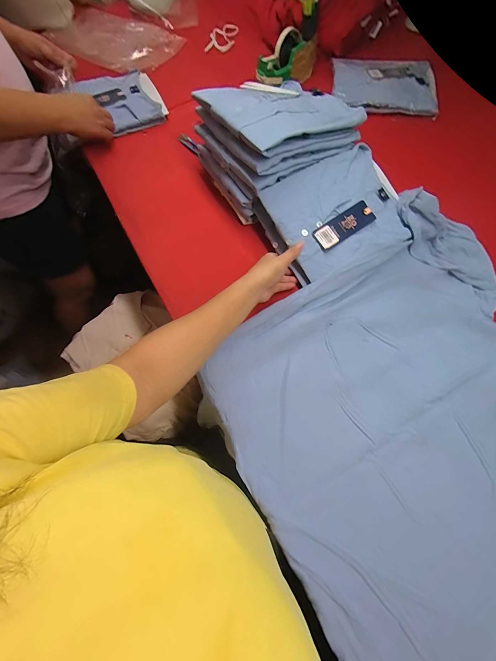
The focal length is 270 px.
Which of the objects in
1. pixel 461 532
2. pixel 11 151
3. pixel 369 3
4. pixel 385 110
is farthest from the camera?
pixel 369 3

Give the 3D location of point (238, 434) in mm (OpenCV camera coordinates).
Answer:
(-16, 167, 435)

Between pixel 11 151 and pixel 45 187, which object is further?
pixel 45 187

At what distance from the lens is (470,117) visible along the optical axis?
2.250ft

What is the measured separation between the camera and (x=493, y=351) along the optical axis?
1.484ft

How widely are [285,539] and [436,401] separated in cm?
31.0

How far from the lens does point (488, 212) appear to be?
598mm

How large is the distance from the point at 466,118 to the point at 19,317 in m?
1.80

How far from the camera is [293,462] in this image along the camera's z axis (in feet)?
1.37

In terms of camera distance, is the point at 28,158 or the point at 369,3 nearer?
the point at 28,158

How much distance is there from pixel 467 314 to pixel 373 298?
16.3cm

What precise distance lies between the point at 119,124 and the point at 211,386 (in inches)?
27.41

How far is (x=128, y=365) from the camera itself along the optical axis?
0.32 metres

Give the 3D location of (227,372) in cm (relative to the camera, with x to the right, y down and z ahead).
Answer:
(-3.5, 7.2, 46.9)

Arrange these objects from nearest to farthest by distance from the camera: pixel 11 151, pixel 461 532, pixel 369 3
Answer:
pixel 461 532 < pixel 11 151 < pixel 369 3

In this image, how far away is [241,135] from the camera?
0.46 meters

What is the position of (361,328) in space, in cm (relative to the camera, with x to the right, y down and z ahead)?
(20.2, -0.3, 48.3)

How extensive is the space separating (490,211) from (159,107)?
2.742ft

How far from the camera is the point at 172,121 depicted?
71.1 centimetres

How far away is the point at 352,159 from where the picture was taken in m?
0.53

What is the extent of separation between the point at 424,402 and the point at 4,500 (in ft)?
1.64

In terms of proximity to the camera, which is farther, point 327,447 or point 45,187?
point 45,187

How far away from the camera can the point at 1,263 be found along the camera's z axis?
3.570ft
